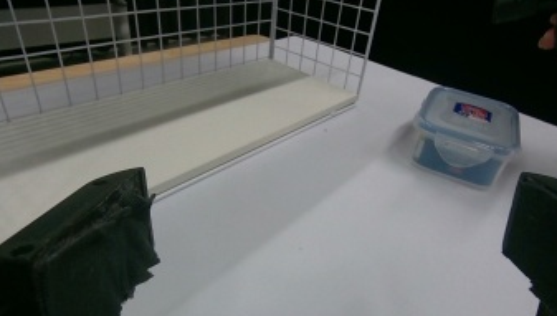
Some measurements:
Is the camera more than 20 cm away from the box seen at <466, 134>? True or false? true
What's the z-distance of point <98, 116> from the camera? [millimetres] 343 mm
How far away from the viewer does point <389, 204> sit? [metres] 0.298 m
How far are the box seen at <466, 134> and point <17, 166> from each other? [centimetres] 36.3 cm
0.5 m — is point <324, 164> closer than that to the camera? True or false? true
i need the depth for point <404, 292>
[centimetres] 22.2 cm
